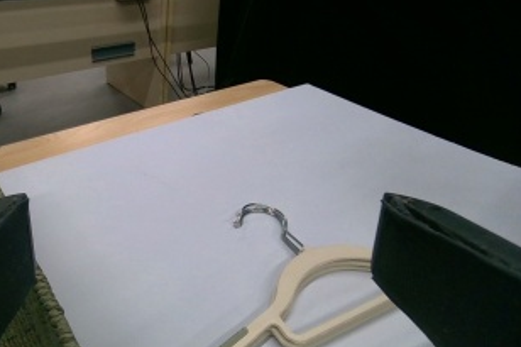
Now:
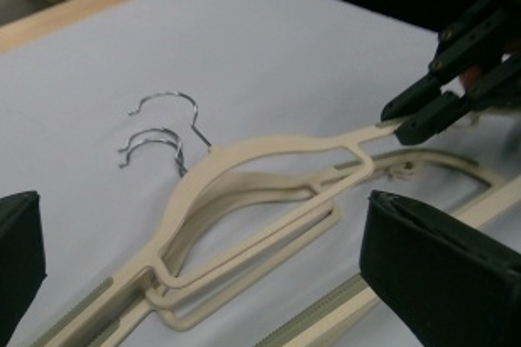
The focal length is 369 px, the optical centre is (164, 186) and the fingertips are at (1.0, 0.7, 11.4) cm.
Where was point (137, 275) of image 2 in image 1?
[265, 328]
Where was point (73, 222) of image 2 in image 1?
[203, 266]
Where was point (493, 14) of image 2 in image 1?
out of view
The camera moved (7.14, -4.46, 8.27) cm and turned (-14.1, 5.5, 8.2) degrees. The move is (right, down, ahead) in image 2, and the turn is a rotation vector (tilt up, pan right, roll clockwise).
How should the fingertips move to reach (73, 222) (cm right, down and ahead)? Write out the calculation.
In image 1: (203, 266)
Lens distortion: small
With the camera's turn undone = (203, 266) rotated by (14.1, -5.5, -8.2) degrees = (171, 170)
Disparity in x = 171 − 73 = 98 px
Pixels from centre = 171 − 164 = 7 px
Depth = (focal length × move right − pixels from centre × move ahead) ÷ disparity = (369 × 7.14 − 7 × 8.27) ÷ 98 = (2634.66 − 57.89) ÷ 98 = 2576.77 ÷ 98 = 26.3 cm
Right of the camera = (x − centre x) × depth ÷ focal length = (73 − 164) × 26.3 ÷ 369 = -6.5 cm
Down from the camera = (y − centre y) × depth ÷ focal length = (222 − 186) × 26.3 ÷ 369 = 2.6 cm
From the fingertips = (right, down, depth) − fingertips = (-6.5, 2.6, 26.3) − (1.0, 0.7, 11.4) = (-7.5, 1.9, 14.9) cm
Would the fingertips close on that exact spot? no
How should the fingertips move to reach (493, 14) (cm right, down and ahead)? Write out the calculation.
In image 1: out of view, so can't triangulate
Estimated depth ≈ 23.5 cm
Right of the camera ≈ 21.1 cm
Down from the camera ≈ -11.1 cm
From the fingertips = (right, down, depth) − fingertips = (21.1, -11.1, 23.5) − (1.0, 0.7, 11.4) = (20.1, -11.8, 12.1) cm
Would the fingertips close on that exact spot? no
